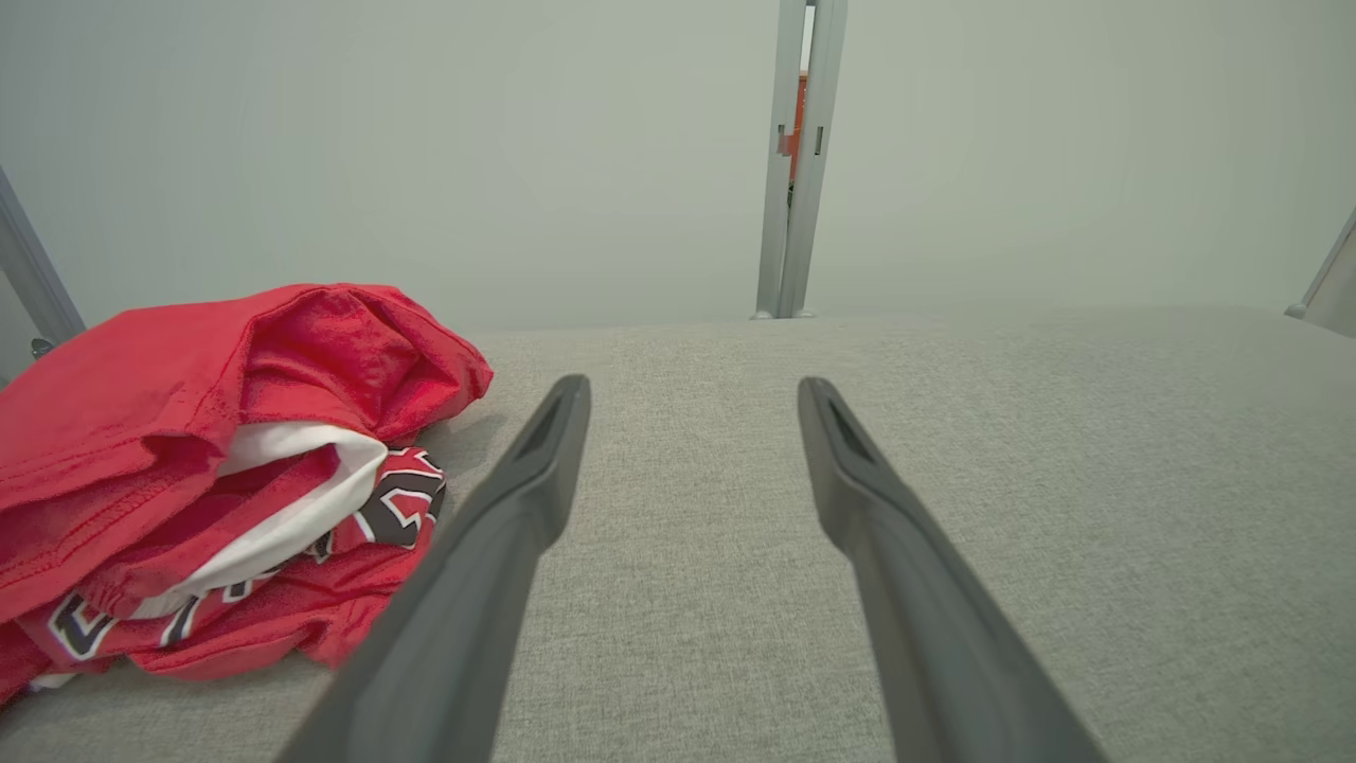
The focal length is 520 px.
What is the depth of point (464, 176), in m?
0.646
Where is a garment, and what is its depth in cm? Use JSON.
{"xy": [200, 467], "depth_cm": 16.4}
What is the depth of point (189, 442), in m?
0.162
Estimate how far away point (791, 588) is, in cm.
22.3
